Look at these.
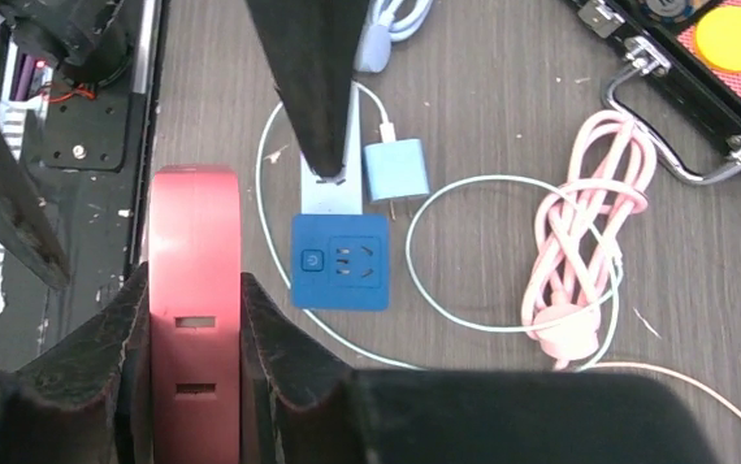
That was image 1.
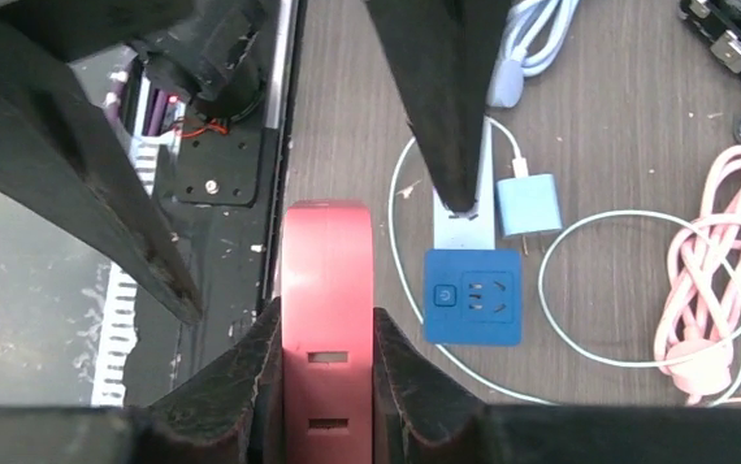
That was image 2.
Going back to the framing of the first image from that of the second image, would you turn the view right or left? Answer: right
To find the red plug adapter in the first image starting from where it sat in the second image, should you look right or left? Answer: left
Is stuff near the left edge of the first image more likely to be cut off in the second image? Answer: no
